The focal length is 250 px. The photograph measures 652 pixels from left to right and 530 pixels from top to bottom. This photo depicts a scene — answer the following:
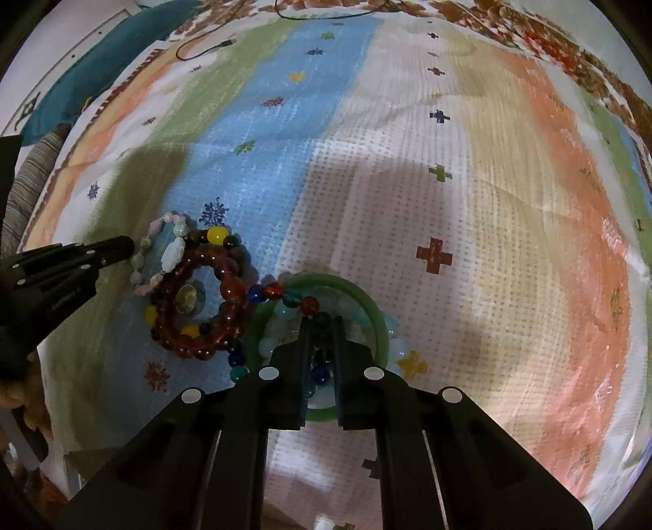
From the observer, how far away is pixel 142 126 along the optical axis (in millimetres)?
216

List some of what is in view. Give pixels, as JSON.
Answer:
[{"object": "dark red bead bracelet", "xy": [228, 290]}, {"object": "multicoloured bead bracelet", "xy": [291, 298]}, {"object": "green bangle", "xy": [377, 318]}]

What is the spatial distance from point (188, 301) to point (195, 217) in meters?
0.060

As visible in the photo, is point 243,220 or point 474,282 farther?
point 243,220

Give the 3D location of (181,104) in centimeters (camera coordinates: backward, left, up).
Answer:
(-21.5, 17.0, 19.3)

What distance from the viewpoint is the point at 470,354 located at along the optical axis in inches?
4.26

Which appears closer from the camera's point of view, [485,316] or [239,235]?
[485,316]

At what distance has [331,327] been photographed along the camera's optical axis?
111 mm

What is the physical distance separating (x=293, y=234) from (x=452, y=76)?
0.246m

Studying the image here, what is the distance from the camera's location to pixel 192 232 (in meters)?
0.153

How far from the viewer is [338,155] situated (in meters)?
0.154

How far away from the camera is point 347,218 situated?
0.139m

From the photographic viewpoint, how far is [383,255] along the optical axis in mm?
130

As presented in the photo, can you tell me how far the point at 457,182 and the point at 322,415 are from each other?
0.506 ft

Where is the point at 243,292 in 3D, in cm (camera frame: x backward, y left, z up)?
(-12.2, 4.1, -1.3)

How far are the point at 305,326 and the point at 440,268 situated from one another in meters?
0.076

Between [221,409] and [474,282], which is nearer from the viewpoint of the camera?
[221,409]

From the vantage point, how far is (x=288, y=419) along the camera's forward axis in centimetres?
6.4
